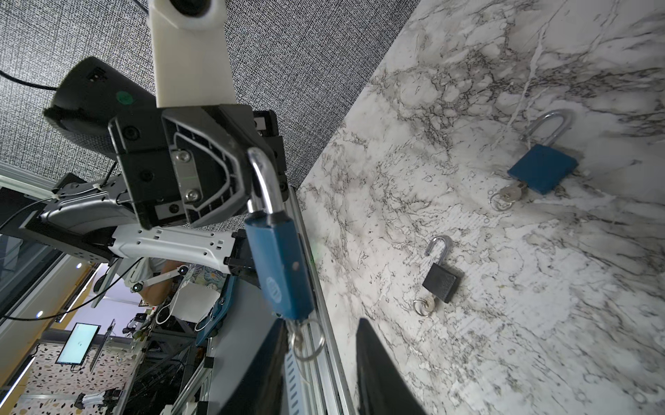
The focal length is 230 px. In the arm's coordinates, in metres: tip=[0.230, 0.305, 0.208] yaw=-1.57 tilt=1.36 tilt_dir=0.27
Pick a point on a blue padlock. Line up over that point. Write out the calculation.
Blue padlock: at (280, 264)
Going straight down, the gripper lands at: (512, 380)
Gap right in the picture ≈ 0.012 m, ignoring height (the point only appears left of the landing spot because of the viewpoint)
Gap up in the picture ≈ 0.014 m
Picture right, in the arm's axes = (cos(yaw), sin(yaw)) = (cos(-1.57), sin(-1.57)) = (0.001, -1.000)
Picture up, in the arm's axes = (-sin(yaw), cos(yaw)) = (1.000, 0.001)
Move = gap right × picture right + gap up × picture up = 0.012 × (0.001, -1.000) + 0.014 × (1.000, 0.001) = (0.014, -0.012) m
New position = tip + move = (0.230, 0.305) + (0.014, -0.012) = (0.244, 0.293) m
Distance to move = √(0.014² + (-0.012)²) = 0.018 m
Lined up before the move (within 0.02 m)? 0.018 < 0.02, so yes
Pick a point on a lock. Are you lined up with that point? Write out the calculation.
Lock: at (541, 169)
Going straight down, the gripper lands at: (512, 380)
Gap right in the picture ≈ 0.103 m
Gap up in the picture ≈ 0.135 m
Picture right, in the arm's axes = (cos(yaw), sin(yaw)) = (cos(-1.57), sin(-1.57)) = (0.001, -1.000)
Picture up, in the arm's axes = (-sin(yaw), cos(yaw)) = (1.000, 0.001)
Move = gap right × picture right + gap up × picture up = 0.103 × (0.001, -1.000) + 0.135 × (1.000, 0.001) = (0.135, -0.103) m
New position = tip + move = (0.230, 0.305) + (0.135, -0.103) = (0.365, 0.202) m
Distance to move = √(0.135² + (-0.103)²) = 0.170 m
Lined up (within 0.02 m)? 0.170 ≥ 0.02, so no
